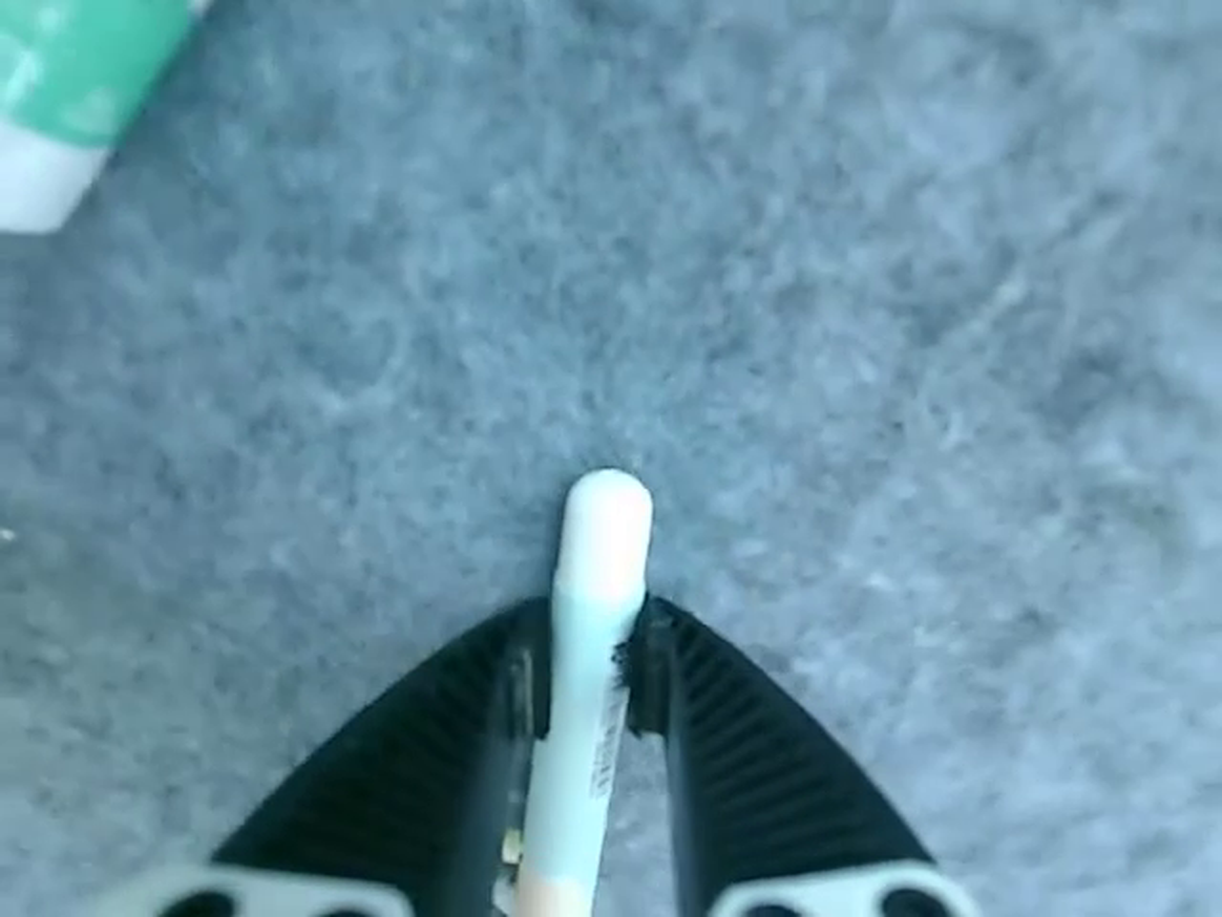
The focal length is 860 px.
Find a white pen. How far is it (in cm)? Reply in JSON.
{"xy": [606, 526], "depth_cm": 11.2}
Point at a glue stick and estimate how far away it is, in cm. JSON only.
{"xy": [75, 85], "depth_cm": 8.4}
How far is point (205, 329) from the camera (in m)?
0.108
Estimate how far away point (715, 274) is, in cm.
10.3
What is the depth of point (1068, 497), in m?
0.113
